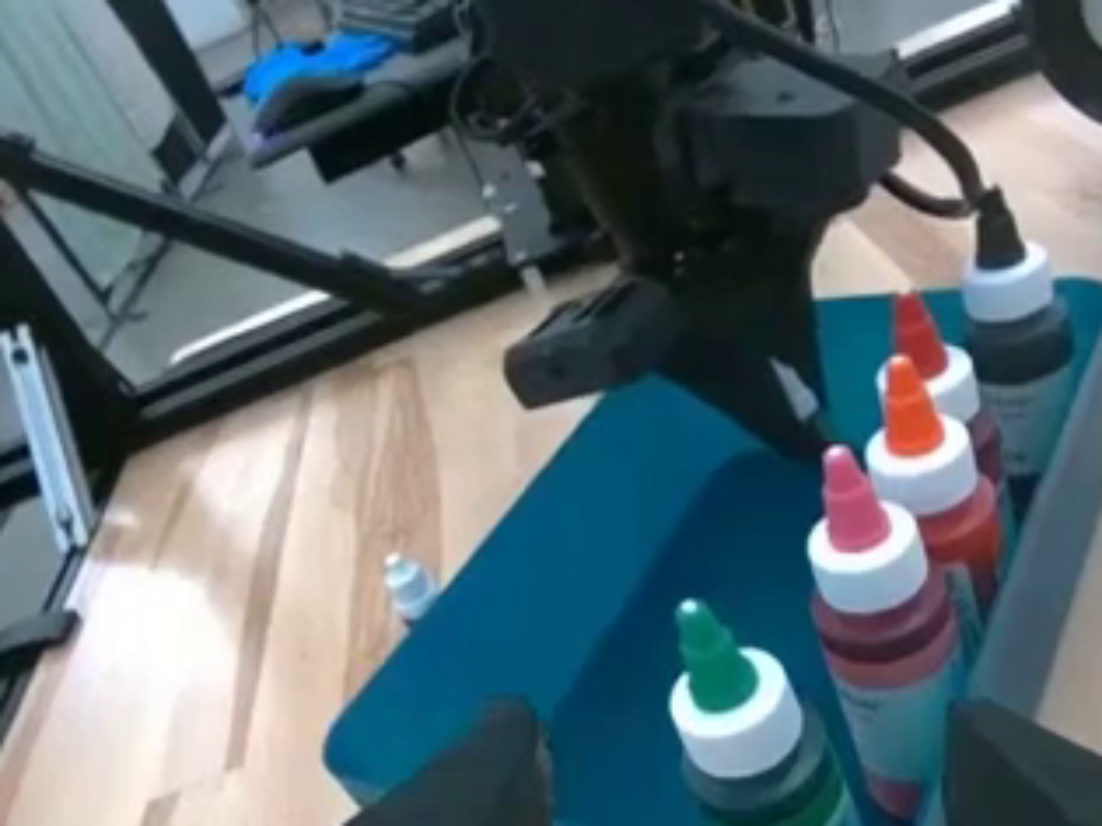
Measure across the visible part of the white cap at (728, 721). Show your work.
Actual size ≈ 2.5 cm
Edge pixels: (685, 741), (790, 694)
Size in pixels = √((790 - 685)² + (741 - 694)²) = 115 px
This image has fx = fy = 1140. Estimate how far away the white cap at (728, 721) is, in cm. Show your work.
Distance from the camera = focal length · actual size / size in pixels = 1140 · 2.5 / 115 = 24.8 cm
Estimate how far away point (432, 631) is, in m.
0.38
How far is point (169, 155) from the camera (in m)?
4.75
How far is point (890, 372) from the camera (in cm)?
29.5
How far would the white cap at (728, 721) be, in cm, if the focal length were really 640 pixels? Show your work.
Distance from the camera = focal length · actual size / size in pixels = 640 · 2.5 / 115 = 13.9 cm
